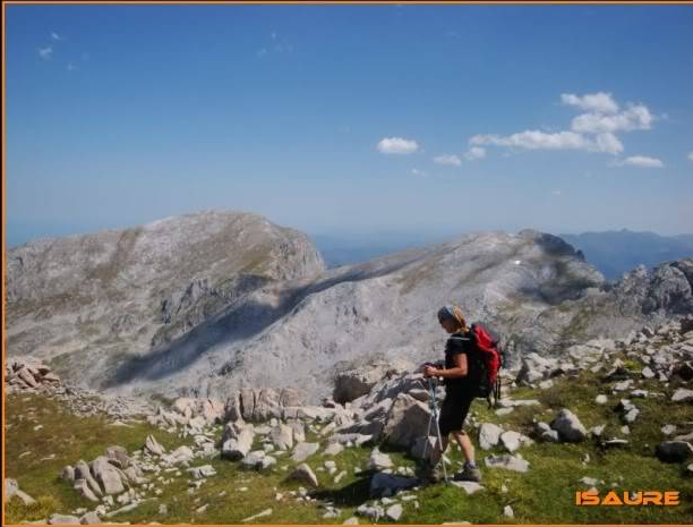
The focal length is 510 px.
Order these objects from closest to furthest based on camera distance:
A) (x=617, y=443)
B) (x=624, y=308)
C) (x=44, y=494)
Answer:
(x=617, y=443)
(x=44, y=494)
(x=624, y=308)

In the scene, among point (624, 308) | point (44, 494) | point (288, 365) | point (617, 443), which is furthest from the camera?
point (288, 365)

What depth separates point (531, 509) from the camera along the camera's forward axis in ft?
33.7

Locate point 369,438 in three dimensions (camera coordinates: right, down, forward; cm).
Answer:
(71, 529, 1558)

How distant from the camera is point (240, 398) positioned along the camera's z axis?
26.0 meters

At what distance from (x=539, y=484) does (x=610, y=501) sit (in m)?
1.41

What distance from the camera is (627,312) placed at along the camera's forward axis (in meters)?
60.7

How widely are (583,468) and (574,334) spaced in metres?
51.1

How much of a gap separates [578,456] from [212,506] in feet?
30.4

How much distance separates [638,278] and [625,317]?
6517 mm

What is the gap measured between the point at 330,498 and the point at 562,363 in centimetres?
1196

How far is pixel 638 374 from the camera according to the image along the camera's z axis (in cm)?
1674

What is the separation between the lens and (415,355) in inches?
2464

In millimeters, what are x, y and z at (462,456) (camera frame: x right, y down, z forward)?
(2952, 4896, 13035)

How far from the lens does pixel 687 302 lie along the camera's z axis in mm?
58015

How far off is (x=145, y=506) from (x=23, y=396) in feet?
76.2

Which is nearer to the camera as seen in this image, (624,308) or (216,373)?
(624,308)

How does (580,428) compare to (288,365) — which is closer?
(580,428)

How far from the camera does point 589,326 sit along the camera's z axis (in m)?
59.6

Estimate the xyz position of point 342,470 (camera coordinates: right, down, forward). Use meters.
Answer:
(-0.11, 5.60, 13.87)

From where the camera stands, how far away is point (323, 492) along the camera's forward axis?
12867 millimetres

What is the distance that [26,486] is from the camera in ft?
60.0

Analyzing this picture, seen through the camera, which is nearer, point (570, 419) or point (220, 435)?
point (570, 419)
